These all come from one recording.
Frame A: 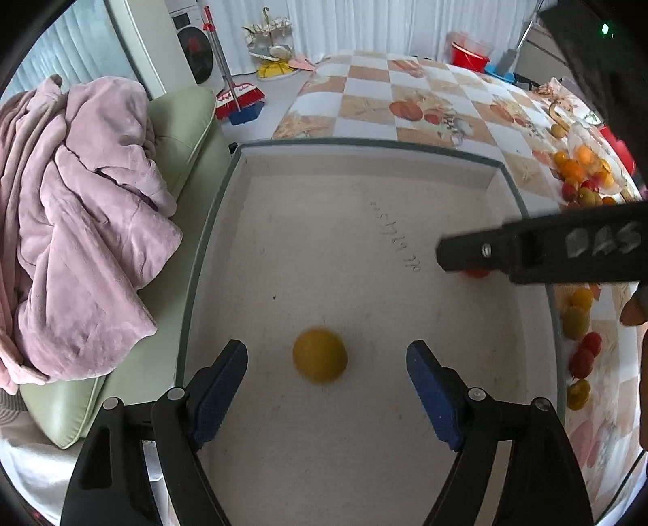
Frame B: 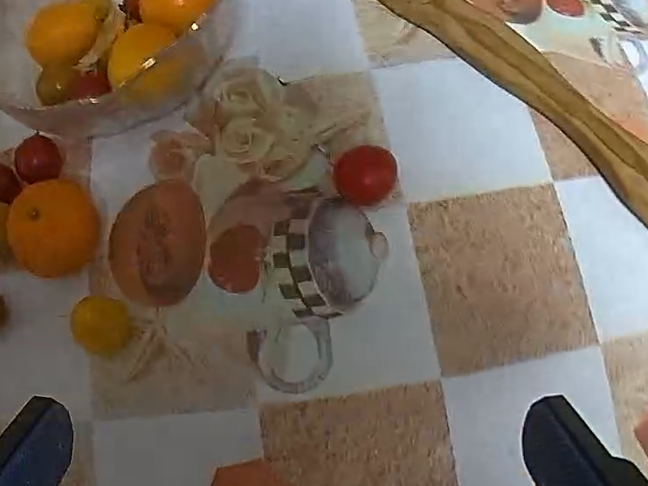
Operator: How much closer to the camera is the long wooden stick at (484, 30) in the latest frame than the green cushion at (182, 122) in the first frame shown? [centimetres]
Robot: 24.1
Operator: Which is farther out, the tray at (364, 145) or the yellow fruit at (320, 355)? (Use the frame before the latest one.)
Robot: tray
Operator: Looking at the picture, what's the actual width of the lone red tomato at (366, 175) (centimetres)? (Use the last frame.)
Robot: 2.4
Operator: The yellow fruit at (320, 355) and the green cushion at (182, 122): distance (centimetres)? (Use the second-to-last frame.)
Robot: 64.2
